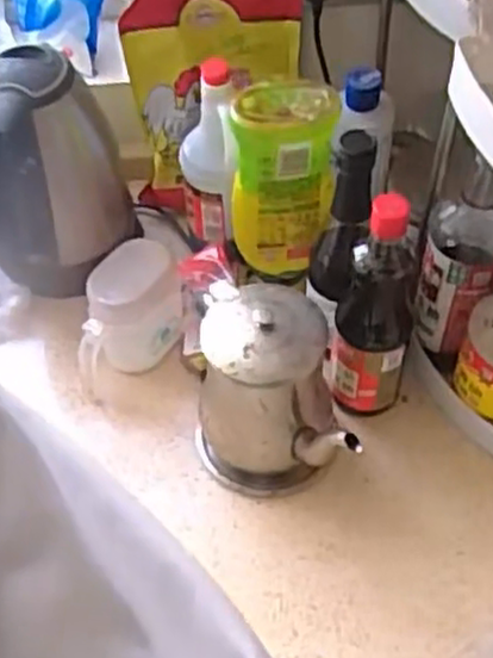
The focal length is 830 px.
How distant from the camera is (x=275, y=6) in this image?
0.86 m

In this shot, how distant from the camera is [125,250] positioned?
80.7 centimetres

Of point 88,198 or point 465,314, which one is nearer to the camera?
point 465,314

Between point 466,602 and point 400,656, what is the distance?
0.247 feet

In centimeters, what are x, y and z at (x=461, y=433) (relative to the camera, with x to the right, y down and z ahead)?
(20.1, 9.8, 77.8)

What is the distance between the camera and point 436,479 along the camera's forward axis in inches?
29.69

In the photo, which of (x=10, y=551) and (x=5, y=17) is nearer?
(x=10, y=551)

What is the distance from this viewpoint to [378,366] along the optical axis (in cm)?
73.8

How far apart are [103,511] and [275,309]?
39.6 cm

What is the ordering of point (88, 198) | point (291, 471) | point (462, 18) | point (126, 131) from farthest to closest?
point (126, 131) → point (88, 198) → point (291, 471) → point (462, 18)

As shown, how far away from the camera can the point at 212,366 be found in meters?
0.66

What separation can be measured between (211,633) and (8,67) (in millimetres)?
642

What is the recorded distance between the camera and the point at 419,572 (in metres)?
0.70

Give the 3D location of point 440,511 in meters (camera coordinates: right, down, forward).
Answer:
(0.171, 0.163, 0.732)

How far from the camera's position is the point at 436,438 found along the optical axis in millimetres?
781

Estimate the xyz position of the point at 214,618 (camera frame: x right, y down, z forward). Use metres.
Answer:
(-0.011, 0.098, 0.273)

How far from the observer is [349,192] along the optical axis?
2.299 ft

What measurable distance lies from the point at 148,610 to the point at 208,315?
434 millimetres

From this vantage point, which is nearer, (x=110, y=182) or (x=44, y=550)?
(x=44, y=550)

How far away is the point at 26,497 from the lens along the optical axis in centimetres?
24.2

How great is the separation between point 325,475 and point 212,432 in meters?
0.11

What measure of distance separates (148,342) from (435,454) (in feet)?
0.97

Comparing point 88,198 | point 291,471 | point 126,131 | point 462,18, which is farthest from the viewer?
point 126,131
